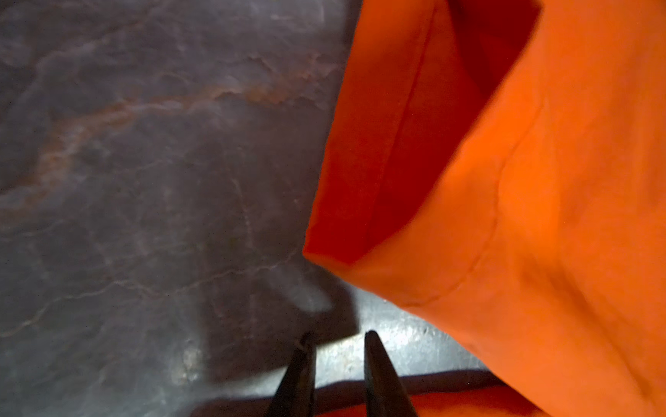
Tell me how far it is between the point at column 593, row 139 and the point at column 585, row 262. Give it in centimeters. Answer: Around 5.0 centimeters
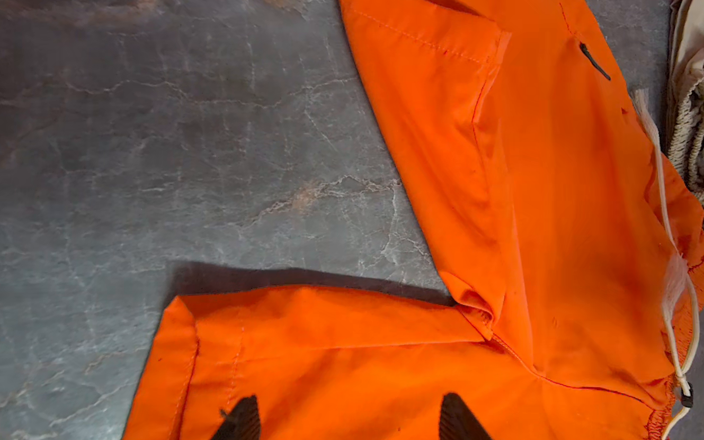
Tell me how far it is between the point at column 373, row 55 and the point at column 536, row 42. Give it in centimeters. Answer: Around 16.9 centimeters
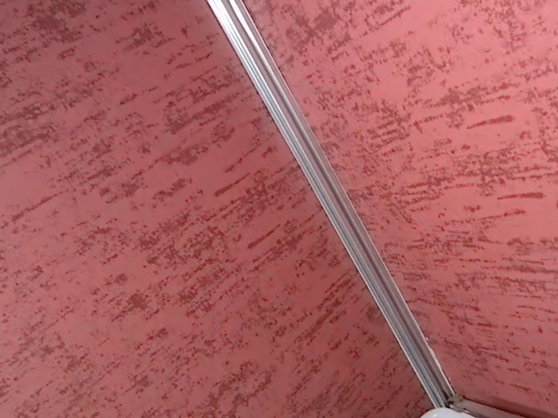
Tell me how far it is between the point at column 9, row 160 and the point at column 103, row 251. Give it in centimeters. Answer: Around 13.9 centimeters
